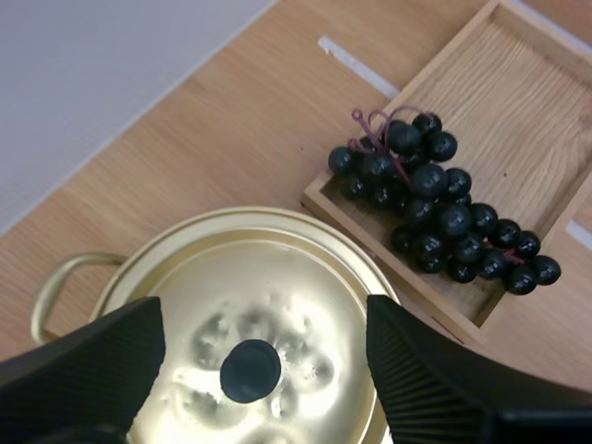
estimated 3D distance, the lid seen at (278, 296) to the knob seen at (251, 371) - 4.6 cm.
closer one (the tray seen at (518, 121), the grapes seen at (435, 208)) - The grapes.
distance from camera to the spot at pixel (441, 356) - 7.2 cm.
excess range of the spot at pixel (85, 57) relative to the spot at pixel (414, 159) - 7.7 cm.
